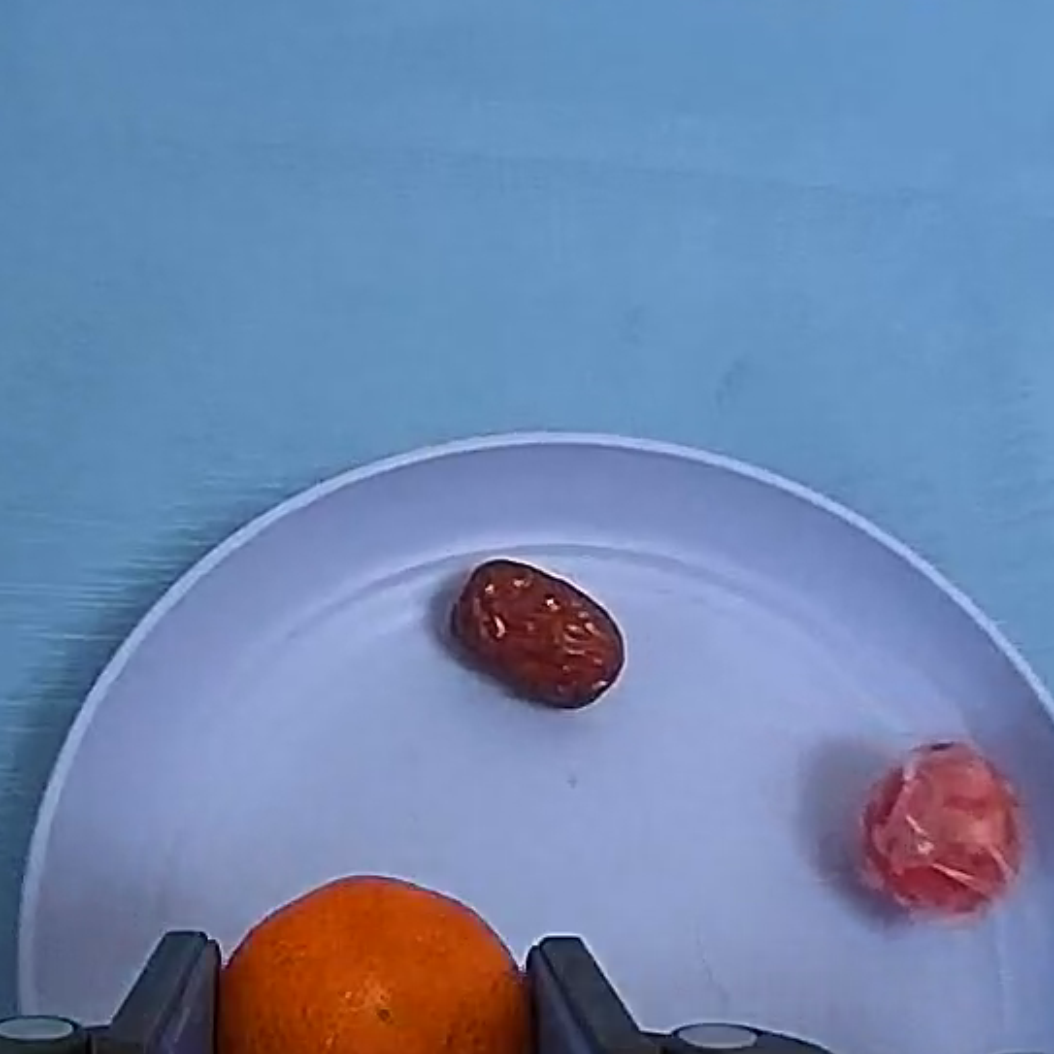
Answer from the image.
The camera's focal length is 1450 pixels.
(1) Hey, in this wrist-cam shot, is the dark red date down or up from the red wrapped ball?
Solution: up
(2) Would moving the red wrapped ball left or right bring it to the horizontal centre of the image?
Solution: left
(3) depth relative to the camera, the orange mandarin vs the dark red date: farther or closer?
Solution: closer
